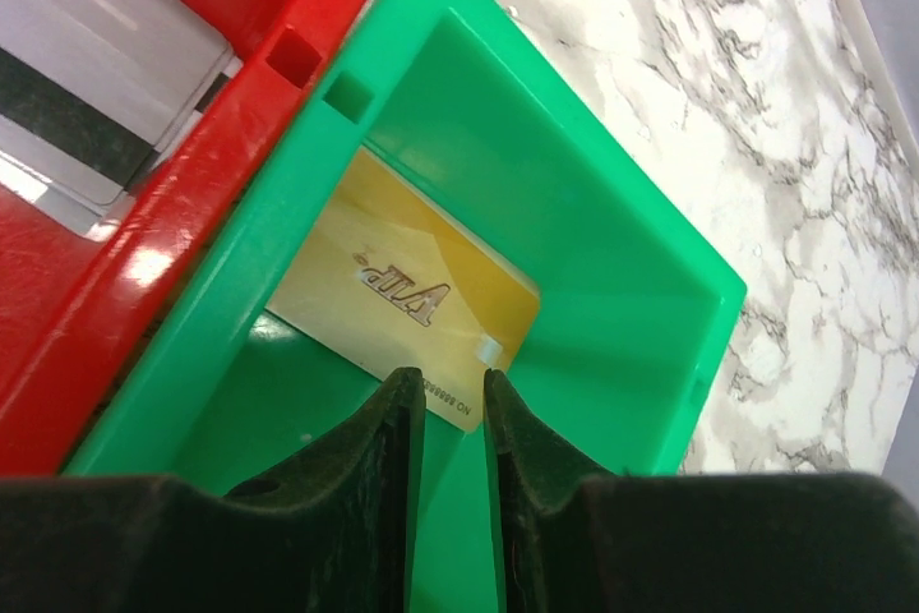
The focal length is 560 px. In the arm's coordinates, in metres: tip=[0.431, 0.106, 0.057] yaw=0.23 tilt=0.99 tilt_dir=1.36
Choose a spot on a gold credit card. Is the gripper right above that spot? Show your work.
Gold credit card: pixel (398, 290)
Going straight down, the gripper lands at: (394, 367)
Gap right in the image ≈ -0.002 m
Gap up in the image ≈ 0.025 m
Image right, in the arm's axes = (cos(yaw), sin(yaw)) = (cos(0.23), sin(0.23)) = (0.974, 0.228)
Image up, in the arm's axes = (-sin(yaw), cos(yaw)) = (-0.228, 0.974)
Move = gap right * image right + gap up * image up = -0.002 * (0.974, 0.228) + 0.025 * (-0.228, 0.974) = (-0.008, 0.024) m
Target = tip + move = (0.431, 0.106) + (-0.008, 0.024) = (0.423, 0.130) m
Distance to move = sqrt((-0.008)^2 + 0.024^2) = 0.025 m
Lined up (within 0.02 m)? 0.025 >= 0.02, so no
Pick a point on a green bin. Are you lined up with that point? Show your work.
Green bin: pixel (443, 95)
Going straight down, the gripper lands at: (394, 367)
Gap right in the image ≈ -0.015 m, ignoring height (the point only appears right of the landing spot because of the viewpoint)
Gap up in the image ≈ 0.066 m
Image right, in the arm's axes = (cos(yaw), sin(yaw)) = (cos(0.23), sin(0.23)) = (0.974, 0.228)
Image up, in the arm's axes = (-sin(yaw), cos(yaw)) = (-0.228, 0.974)
Move = gap right * image right + gap up * image up = -0.015 * (0.974, 0.228) + 0.066 * (-0.228, 0.974) = (-0.030, 0.061) m
Target = tip + move = (0.431, 0.106) + (-0.030, 0.061) = (0.401, 0.167) m
Distance to move = sqrt((-0.030)^2 + 0.061^2) = 0.068 m
Lined up (within 0.02 m)? 0.068 >= 0.02, so no
